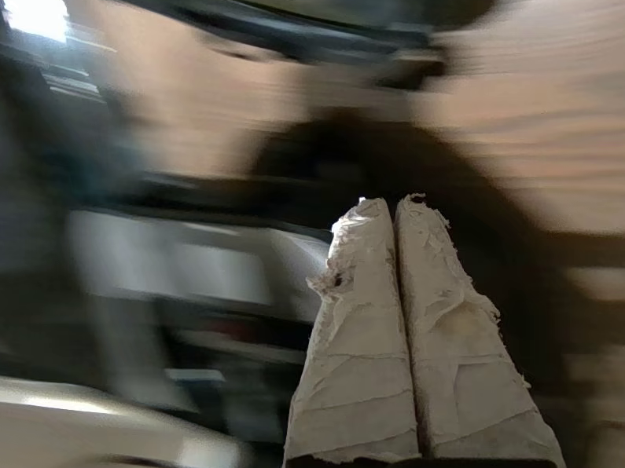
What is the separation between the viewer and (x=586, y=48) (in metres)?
0.44

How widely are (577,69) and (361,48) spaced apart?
221mm

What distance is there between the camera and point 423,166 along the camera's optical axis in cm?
58.2

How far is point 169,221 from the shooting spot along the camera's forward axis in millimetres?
434

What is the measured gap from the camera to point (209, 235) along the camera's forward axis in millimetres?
420

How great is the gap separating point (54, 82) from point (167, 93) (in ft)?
0.55

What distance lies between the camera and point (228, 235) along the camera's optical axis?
40.9cm

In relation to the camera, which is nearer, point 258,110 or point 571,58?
point 571,58

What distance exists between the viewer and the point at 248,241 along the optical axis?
402mm

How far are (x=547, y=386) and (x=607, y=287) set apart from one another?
175 mm

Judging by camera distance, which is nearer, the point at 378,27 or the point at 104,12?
the point at 378,27

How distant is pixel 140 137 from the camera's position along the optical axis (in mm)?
782

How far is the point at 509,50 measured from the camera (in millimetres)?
471

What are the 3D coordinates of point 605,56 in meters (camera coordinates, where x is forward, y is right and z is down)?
(0.433, 0.260, -0.157)

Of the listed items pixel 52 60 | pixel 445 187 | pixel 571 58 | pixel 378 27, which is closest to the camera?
pixel 378 27

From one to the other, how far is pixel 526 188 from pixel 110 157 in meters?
0.59

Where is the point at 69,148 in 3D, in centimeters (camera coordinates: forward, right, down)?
(75.8, -34.8, -12.2)

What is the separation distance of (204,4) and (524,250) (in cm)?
42.3

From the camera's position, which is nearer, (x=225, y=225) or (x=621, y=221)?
(x=225, y=225)

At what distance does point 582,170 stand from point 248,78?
0.40 metres

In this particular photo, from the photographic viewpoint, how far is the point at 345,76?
563mm

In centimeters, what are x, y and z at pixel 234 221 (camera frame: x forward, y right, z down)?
(40.2, -6.0, -0.9)

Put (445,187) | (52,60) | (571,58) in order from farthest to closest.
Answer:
(52,60)
(445,187)
(571,58)
